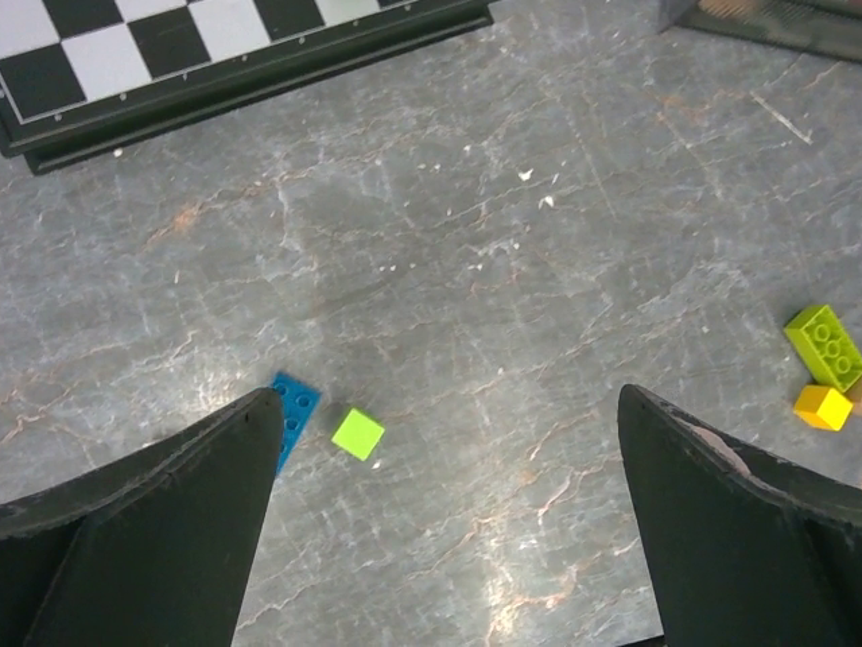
Q: If you rotated the image a half turn, which side of the blue block at (296, 394) would the small yellow cube at (824, 407) be on, right or left?
A: left
Q: After a pan to centre the lime-green studded toy brick at (816, 333) that stops halfway, on which side of centre does the lime-green studded toy brick at (816, 333) remain, left or right?
A: right
Q: With the gripper at the image centre, which of its sides is more likely to bump the small yellow cube at (824, 407), right or left?
A: right
Q: If x-coordinates increased from the right edge toward the left edge, would the blue block at (296, 394) have a higher x-coordinate than the lime-green studded toy brick at (816, 333)?
A: yes
